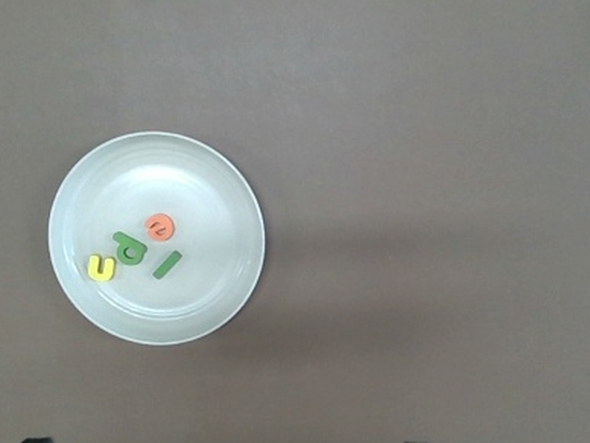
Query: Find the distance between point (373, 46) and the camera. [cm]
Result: 54.4 centimeters or so.
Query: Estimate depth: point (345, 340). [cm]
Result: I'd estimate 57.8 centimeters.
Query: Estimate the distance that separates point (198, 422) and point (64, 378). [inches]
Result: My estimate is 5.6 inches.
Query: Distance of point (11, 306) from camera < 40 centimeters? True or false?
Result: False
